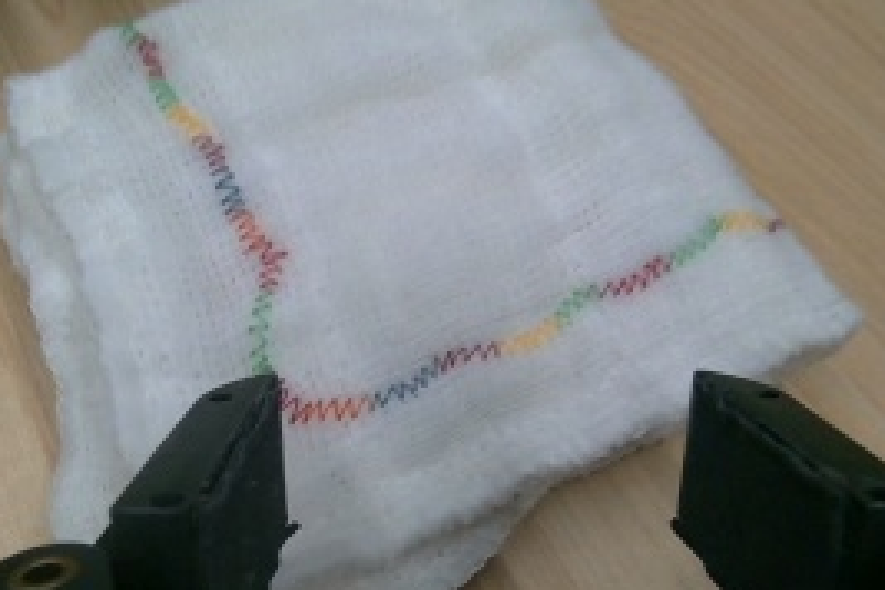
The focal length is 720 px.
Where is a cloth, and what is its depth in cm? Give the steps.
Location: (362, 183)
Edge pixels: (60, 462), (644, 60)
Apparent size = √((644 − 60)² + (462 − 60)²) = 709 px
Physical size ≈ 14.2 cm
Depth = focal length × physical size / apparent size = 720 × 14.2 / 709 = 14.4 cm
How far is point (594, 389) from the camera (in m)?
0.132
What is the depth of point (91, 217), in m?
0.134
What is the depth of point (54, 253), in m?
0.137
